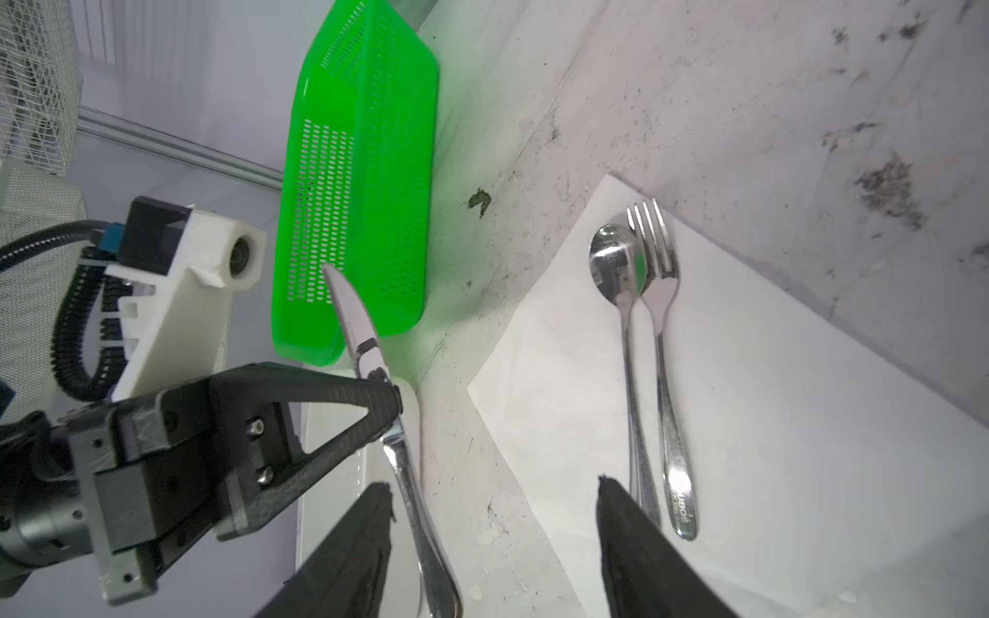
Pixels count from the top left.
### What's the horizontal offset of the knife at pixel (x=351, y=315) from the tool tip in this view?
Left by 2.9 inches

### How far ahead of the fingertips, along the gripper's axis, is the knife at pixel (x=351, y=315)?
~4.2 inches

